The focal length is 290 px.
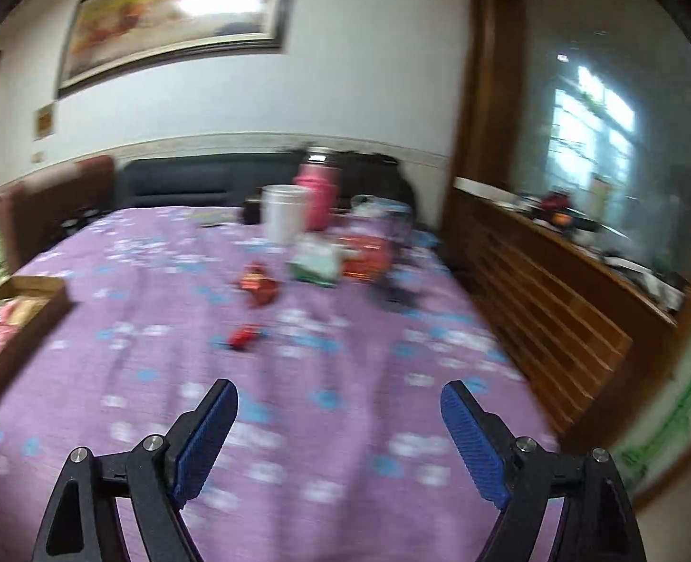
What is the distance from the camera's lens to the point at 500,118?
3.817 feet

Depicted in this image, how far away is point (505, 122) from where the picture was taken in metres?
1.17

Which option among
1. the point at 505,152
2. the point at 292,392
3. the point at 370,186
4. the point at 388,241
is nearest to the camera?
the point at 292,392

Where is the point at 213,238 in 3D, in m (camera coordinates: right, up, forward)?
(-0.266, 0.090, 0.546)

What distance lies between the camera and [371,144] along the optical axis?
1670 mm

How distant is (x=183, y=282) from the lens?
385mm

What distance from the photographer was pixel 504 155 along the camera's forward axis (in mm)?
1240

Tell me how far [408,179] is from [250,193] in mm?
987

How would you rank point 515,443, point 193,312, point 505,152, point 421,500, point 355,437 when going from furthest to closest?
point 505,152 → point 193,312 → point 355,437 → point 421,500 → point 515,443

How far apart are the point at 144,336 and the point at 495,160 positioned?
1.55 meters

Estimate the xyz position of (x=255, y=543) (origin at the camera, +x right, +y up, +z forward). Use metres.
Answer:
(-0.056, -0.163, 0.120)

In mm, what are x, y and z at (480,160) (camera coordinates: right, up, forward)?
(672, 610, 1266)

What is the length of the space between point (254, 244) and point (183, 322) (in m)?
0.26

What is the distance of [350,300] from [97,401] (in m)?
0.34

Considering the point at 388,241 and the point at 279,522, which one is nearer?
the point at 279,522

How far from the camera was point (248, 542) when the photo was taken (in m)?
0.12

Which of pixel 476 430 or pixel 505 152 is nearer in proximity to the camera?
pixel 476 430

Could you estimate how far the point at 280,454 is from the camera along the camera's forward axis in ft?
0.62

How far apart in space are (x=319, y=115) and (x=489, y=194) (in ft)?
3.55

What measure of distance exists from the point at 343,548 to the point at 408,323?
0.926 ft

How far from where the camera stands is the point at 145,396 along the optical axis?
20.5cm

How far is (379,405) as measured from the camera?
0.803ft

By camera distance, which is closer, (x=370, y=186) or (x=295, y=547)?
(x=295, y=547)
